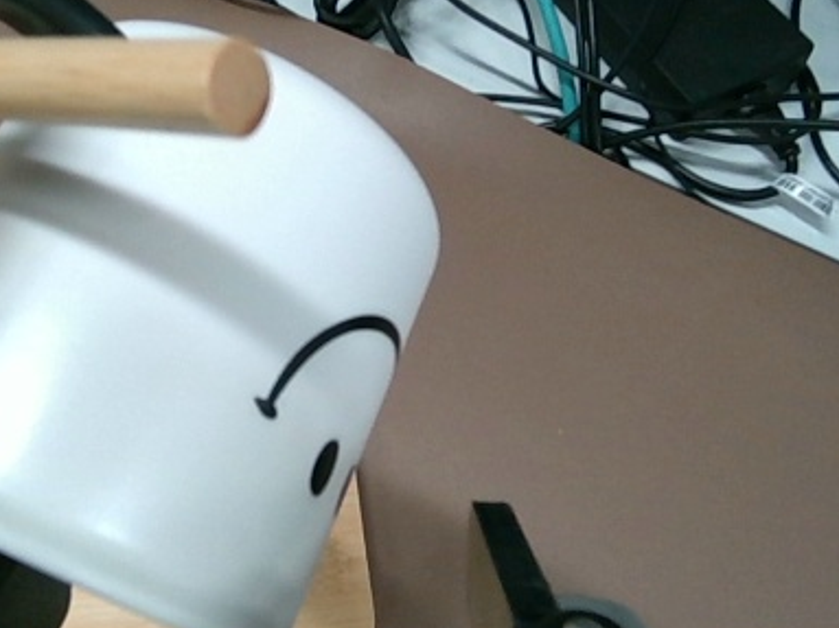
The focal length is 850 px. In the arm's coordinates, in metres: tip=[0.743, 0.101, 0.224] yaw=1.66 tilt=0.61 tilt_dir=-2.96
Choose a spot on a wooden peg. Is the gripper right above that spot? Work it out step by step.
Wooden peg: pixel (84, 79)
Spot straight below the gripper: (266, 561)
Error right in the image: about -0.007 m
Error up in the image: about 0.033 m
Image right, in the arm's axes = (cos(yaw), sin(yaw)) = (cos(1.66), sin(1.66)) = (-0.089, 0.996)
Image up, in the arm's axes = (-sin(yaw), cos(yaw)) = (-0.996, -0.089)
Move = error right * image right + error up * image up = -0.007 * (-0.089, 0.996) + 0.033 * (-0.996, -0.089) = (-0.032, -0.010) m
Target = tip + move = (0.743, 0.101) + (-0.032, -0.010) = (0.711, 0.091) m
Distance to move = sqrt((-0.032)^2 + (-0.010)^2) = 0.034 m
Lined up (within 0.02 m)? 0.034 >= 0.02, so no
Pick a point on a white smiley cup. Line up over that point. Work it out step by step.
White smiley cup: pixel (163, 366)
Spot straight below the gripper: (266, 561)
Error right in the image: about -0.007 m
Error up in the image: about 0.018 m
Image right, in the arm's axes = (cos(yaw), sin(yaw)) = (cos(1.66), sin(1.66)) = (-0.089, 0.996)
Image up, in the arm's axes = (-sin(yaw), cos(yaw)) = (-0.996, -0.089)
Move = error right * image right + error up * image up = -0.007 * (-0.089, 0.996) + 0.018 * (-0.996, -0.089) = (-0.017, -0.009) m
Target = tip + move = (0.743, 0.101) + (-0.017, -0.009) = (0.726, 0.092) m
Distance to move = sqrt((-0.017)^2 + (-0.009)^2) = 0.019 m
Lined up before the move (within 0.02 m)? 0.019 < 0.02, so yes
